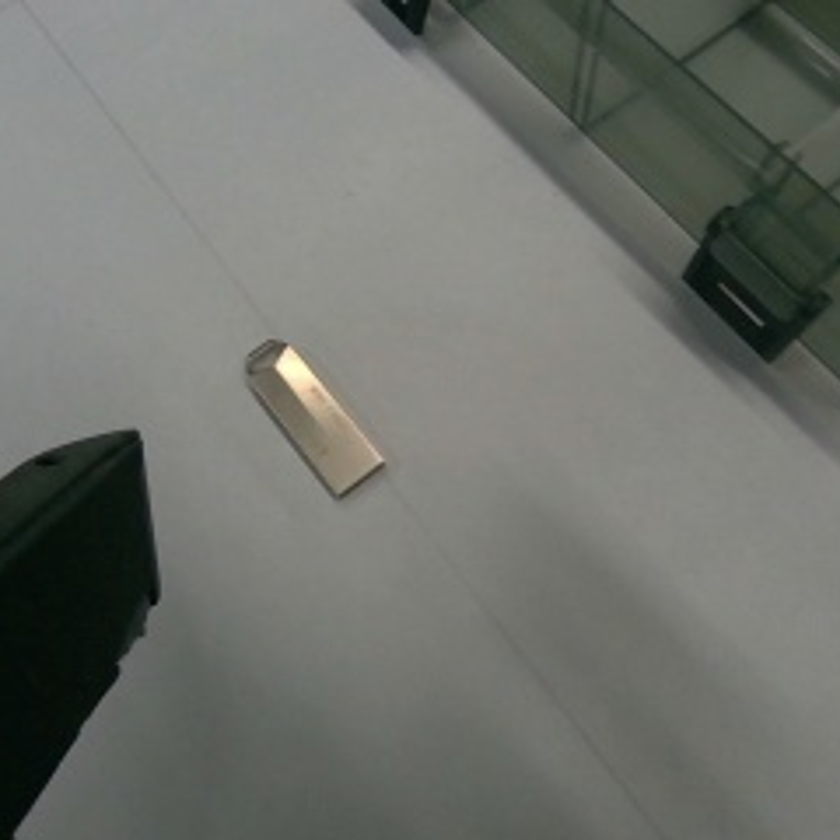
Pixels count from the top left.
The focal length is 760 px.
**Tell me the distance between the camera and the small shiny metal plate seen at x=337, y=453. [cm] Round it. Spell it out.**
sixteen centimetres

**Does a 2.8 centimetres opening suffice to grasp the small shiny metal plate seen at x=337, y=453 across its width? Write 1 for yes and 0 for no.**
1

